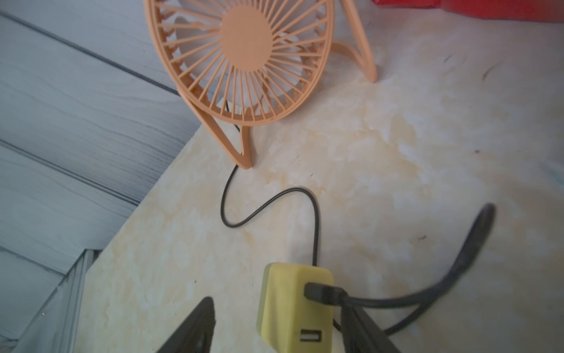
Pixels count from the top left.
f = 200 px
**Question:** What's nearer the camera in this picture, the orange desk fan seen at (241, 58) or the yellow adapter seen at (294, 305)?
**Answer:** The yellow adapter.

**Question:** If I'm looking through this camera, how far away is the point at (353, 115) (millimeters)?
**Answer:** Approx. 159 mm.

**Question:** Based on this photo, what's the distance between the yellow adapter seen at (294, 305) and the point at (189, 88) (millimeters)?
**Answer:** Approx. 145 mm.

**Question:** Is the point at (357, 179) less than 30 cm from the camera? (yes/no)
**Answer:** Yes.

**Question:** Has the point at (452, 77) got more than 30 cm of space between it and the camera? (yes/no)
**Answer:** No.

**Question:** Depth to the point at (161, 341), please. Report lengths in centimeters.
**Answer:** Approx. 19.5 cm.

